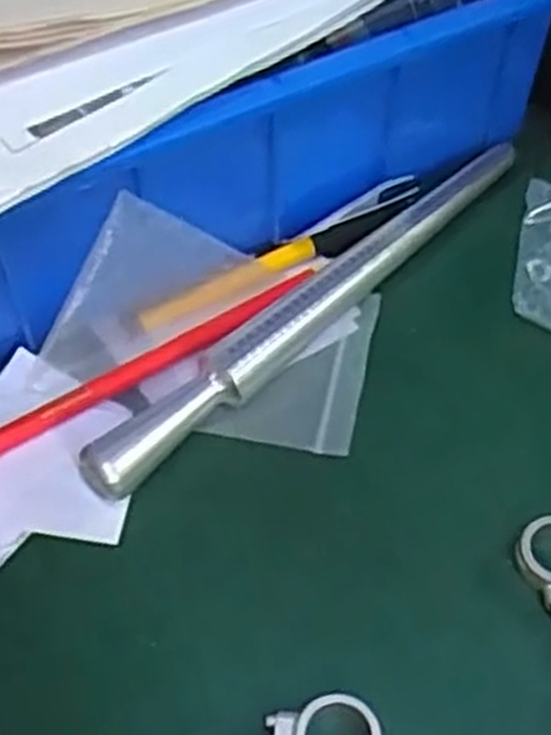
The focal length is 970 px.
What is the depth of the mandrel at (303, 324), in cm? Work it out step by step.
Edges: (89, 486), (514, 151)
Real size ≈ 21.4 cm
Apparent size = √((514 - 89)² + (486 - 151)²) = 541 px
Distance from the camera = focal length · real size / apparent size = 970 · 21.4 / 541 = 38.4 cm
